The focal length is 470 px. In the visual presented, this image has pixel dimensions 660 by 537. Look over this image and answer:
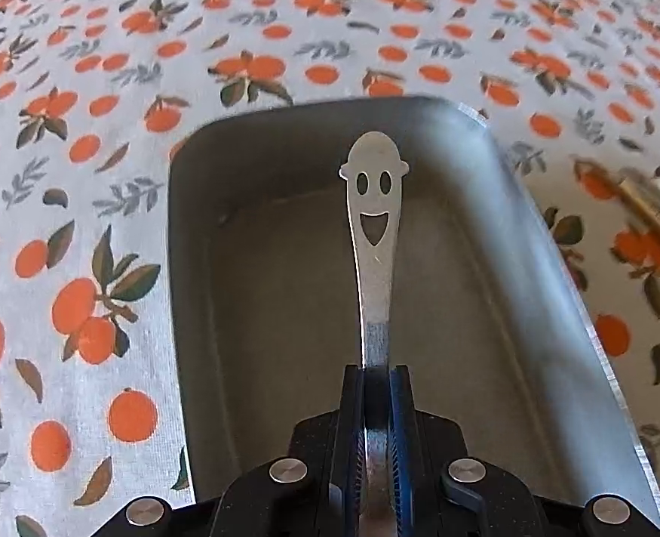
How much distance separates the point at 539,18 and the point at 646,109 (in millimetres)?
125

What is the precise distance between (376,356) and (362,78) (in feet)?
0.670

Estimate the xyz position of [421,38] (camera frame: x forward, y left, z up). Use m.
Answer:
(0.294, -0.061, 0.162)

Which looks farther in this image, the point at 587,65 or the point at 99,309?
the point at 587,65

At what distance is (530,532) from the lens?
5.9 cm

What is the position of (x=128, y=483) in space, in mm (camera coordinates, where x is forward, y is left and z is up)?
(149, 77, -79)

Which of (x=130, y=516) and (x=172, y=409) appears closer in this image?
(x=130, y=516)

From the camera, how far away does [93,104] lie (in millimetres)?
254

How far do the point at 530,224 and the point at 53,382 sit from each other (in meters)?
0.198

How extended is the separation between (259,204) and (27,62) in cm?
26.5

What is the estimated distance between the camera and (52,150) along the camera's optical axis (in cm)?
23.5

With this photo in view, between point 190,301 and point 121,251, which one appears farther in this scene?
point 121,251

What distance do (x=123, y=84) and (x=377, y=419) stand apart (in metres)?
0.262

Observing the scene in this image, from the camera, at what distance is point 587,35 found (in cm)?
32.1

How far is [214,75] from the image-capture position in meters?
0.266

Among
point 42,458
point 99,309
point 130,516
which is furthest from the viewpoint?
point 99,309

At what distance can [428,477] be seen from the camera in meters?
0.078

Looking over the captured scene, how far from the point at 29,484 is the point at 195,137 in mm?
153

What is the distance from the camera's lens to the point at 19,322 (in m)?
0.180

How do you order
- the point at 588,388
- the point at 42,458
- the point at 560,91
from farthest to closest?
the point at 560,91 > the point at 42,458 > the point at 588,388

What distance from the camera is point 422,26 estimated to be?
0.303 metres

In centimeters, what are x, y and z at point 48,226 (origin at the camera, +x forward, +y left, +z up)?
(20.7, 14.5, 2.1)

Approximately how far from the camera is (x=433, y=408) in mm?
166
